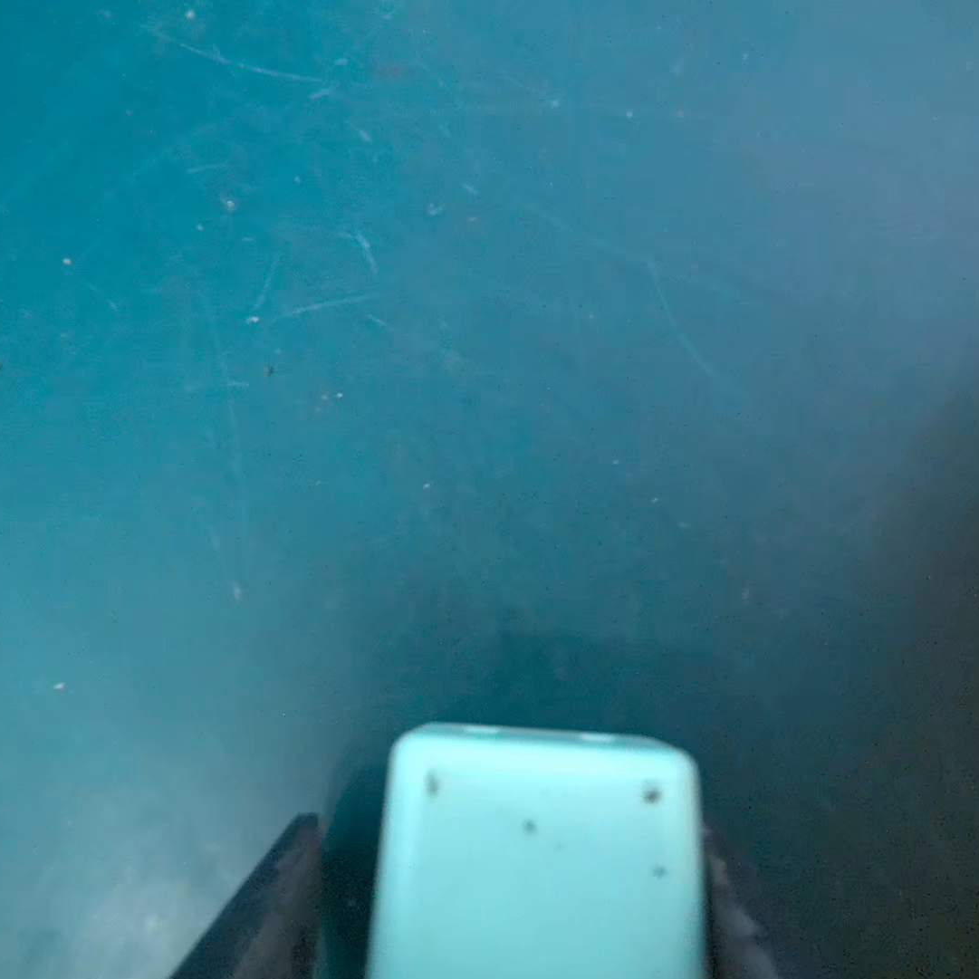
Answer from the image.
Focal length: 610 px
Distance of the pale plug at <538, 904> from the lens? [cm]

Roughly 7.4 centimetres.

How far to the side of the end effector does the pale plug at <538, 904> lie? [cm]

Right by 0.2 centimetres.

